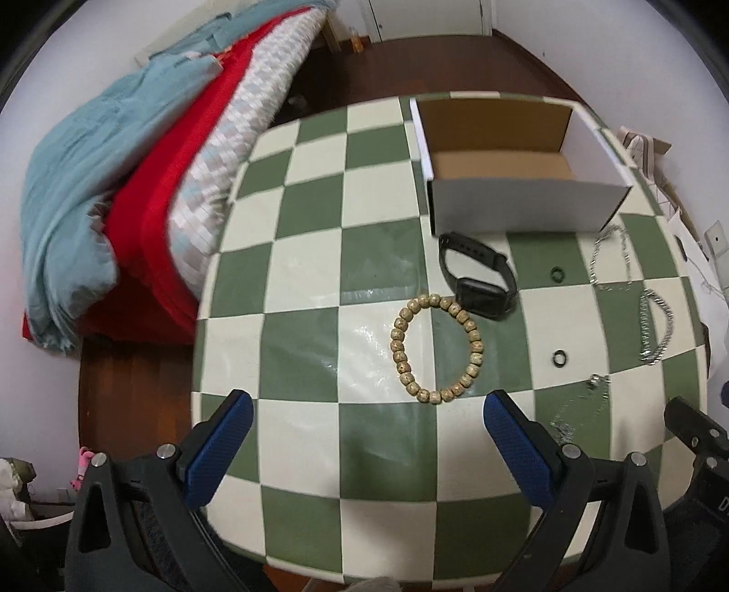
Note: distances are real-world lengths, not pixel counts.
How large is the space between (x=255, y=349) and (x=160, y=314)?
35.8 centimetres

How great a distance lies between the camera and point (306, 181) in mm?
300

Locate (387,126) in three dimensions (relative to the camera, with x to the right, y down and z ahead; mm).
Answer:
(27, -237, 305)

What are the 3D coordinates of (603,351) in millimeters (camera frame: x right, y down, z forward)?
(198, 35, 171)

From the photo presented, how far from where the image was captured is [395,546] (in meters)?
0.16

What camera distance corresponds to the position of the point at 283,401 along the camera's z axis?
22.3cm

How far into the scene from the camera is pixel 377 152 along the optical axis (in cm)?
29.1

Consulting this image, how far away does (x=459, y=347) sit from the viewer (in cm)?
20.5

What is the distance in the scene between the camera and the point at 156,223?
11.90 inches

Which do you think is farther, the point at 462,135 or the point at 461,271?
the point at 462,135

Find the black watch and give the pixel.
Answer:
(479, 278)

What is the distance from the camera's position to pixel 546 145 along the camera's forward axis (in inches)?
9.13

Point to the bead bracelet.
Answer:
[434, 348]

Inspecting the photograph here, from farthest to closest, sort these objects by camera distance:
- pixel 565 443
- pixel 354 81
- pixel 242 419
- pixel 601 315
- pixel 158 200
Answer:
pixel 354 81 → pixel 158 200 → pixel 601 315 → pixel 565 443 → pixel 242 419

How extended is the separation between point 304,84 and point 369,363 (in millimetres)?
1803

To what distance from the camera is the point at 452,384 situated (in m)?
0.20

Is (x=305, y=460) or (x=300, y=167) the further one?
(x=300, y=167)

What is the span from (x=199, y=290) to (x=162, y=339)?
33.5 centimetres

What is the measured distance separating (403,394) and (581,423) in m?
0.15
